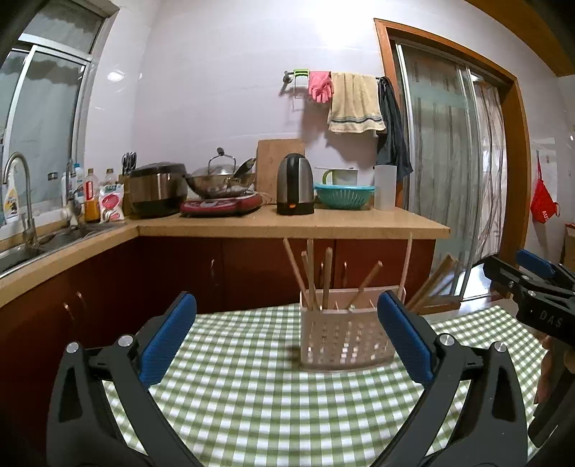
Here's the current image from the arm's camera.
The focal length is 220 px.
depth from camera for the spot at [434, 194]
(in metres)

approximately 1.380 m

Tell me the distance between the camera and the spot at [336, 80]. (in metres)

approximately 0.952 m

For this image, determine the depth of the spot at [386, 280]. (in metres)

approximately 0.692 m

Which is the closer of the two, the spot at [119, 209] or the spot at [404, 66]?

the spot at [119, 209]

what is distance of the spot at [228, 246] to the camera
(in metres)

approximately 0.706 m

Estimate how far from the lens the spot at [205, 292] is. (in metres)

approximately 0.757 m

